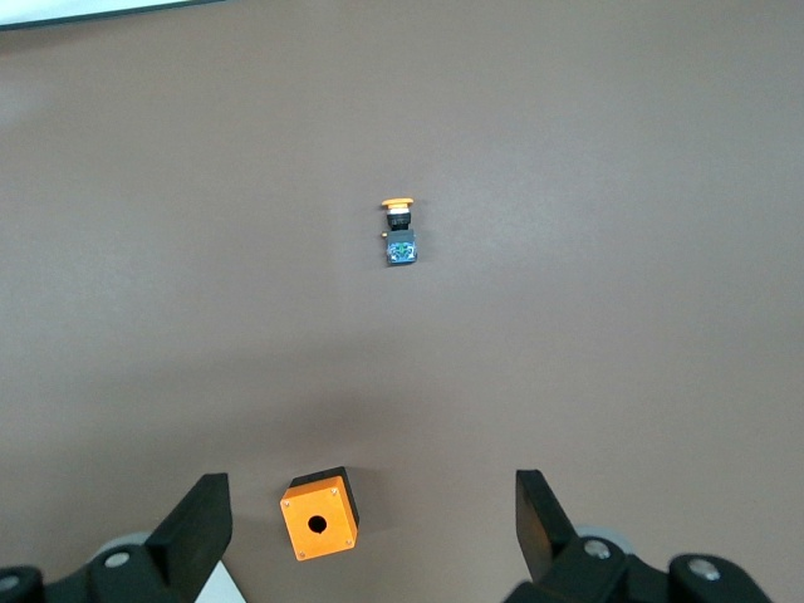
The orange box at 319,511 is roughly eight centimetres across.
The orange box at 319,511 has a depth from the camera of fifty-six centimetres.
